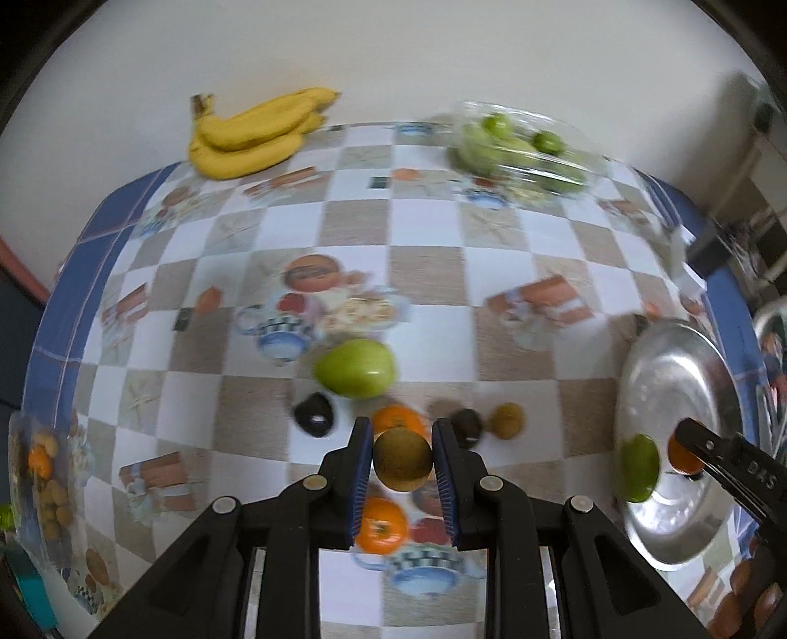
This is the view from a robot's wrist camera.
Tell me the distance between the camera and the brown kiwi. Approximately 102 mm
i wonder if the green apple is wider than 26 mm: Yep
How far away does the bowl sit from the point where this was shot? Approximately 206 mm
